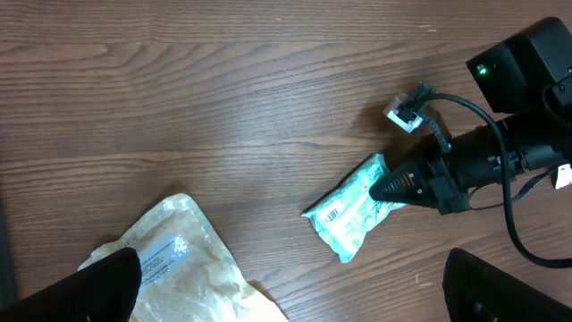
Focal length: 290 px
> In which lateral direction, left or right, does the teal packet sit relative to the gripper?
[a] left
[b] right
b
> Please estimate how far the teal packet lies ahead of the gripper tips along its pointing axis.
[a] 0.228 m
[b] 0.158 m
a
